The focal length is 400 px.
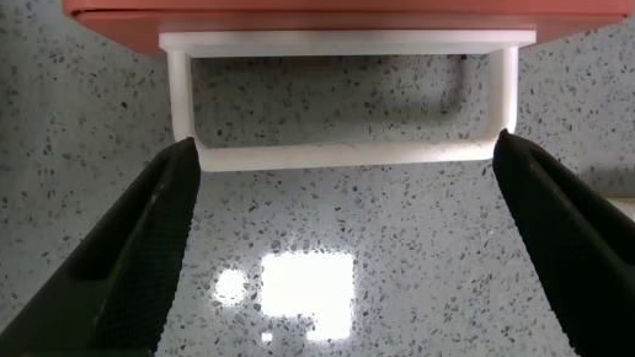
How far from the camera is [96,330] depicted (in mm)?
64

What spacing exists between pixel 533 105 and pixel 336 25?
0.470 ft

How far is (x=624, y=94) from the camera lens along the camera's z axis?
0.231 metres

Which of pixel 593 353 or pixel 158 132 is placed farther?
pixel 158 132

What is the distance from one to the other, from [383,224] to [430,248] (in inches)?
1.23

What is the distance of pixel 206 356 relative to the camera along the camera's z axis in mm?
218

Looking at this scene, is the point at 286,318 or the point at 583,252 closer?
the point at 583,252

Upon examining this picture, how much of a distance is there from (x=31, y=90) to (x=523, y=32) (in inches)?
8.85

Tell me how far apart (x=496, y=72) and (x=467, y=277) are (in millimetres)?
120

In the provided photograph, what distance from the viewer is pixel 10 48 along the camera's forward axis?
185 millimetres

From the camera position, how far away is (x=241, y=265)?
0.703ft

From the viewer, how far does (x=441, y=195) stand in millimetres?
224

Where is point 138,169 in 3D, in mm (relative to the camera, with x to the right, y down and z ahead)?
(-91, -5, 201)

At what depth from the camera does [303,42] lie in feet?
0.484

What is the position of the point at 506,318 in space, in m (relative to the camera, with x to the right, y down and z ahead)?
(0.113, 0.083, 0.240)

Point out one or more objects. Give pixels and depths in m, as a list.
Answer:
- white handle (341,154): 0.168 m

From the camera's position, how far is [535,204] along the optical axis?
0.097 m

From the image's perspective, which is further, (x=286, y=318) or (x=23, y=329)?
(x=286, y=318)
